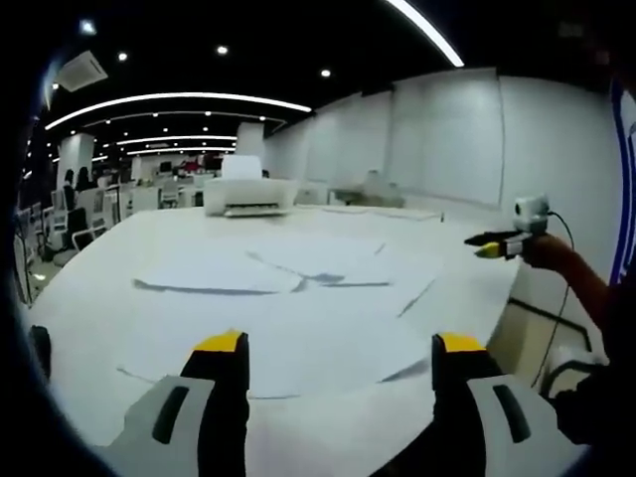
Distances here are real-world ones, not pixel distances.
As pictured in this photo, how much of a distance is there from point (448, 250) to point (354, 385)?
1.795 feet

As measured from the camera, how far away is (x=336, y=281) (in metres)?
0.319

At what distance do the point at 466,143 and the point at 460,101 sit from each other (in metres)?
0.592

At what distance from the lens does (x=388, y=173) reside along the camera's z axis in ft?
9.540

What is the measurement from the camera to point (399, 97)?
8.366 feet

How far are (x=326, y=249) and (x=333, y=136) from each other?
3.972 meters

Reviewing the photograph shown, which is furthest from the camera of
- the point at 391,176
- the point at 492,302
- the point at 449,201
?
the point at 391,176

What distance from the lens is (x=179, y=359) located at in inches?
4.79

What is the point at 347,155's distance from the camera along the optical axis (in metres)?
3.564

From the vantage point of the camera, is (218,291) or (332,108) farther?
(332,108)

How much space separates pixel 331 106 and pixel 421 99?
2243 millimetres

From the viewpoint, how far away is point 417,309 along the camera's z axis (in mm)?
258

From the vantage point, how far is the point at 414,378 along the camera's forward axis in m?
0.144

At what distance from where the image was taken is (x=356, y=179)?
3429 mm

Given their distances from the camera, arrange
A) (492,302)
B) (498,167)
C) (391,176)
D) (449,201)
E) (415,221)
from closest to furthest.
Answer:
(492,302) → (415,221) → (498,167) → (449,201) → (391,176)

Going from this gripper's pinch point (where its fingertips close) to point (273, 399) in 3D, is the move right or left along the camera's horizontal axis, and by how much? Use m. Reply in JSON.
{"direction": "left", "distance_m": 0.043}

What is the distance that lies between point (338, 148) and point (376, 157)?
1.022m

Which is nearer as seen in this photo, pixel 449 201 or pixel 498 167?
pixel 498 167

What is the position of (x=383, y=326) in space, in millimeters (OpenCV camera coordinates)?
(54, 99, 220)

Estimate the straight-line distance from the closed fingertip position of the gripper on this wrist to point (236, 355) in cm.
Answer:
6.3

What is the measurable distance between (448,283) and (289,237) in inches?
15.65

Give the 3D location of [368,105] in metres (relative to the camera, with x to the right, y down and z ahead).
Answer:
(0.558, -2.307, 3.074)

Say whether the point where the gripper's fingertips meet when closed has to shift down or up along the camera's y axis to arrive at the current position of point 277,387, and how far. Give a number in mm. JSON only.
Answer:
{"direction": "down", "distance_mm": 63}

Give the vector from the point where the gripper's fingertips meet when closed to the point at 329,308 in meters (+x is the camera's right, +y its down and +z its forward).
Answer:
(-0.005, 0.034, 0.123)

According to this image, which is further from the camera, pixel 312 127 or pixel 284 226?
pixel 312 127

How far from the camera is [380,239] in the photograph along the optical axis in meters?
0.616

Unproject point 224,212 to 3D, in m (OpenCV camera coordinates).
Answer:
(-0.461, -0.111, 0.772)
